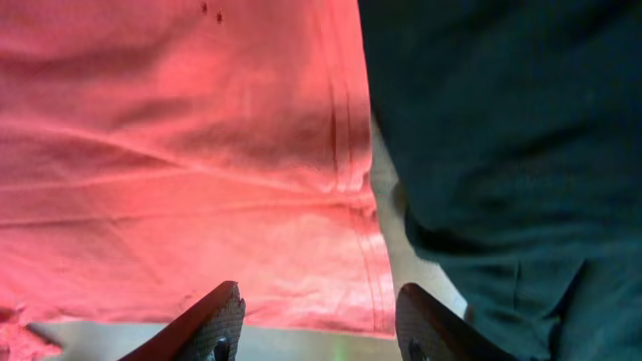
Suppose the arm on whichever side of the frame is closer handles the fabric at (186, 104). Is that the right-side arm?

No

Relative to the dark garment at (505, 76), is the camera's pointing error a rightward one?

No

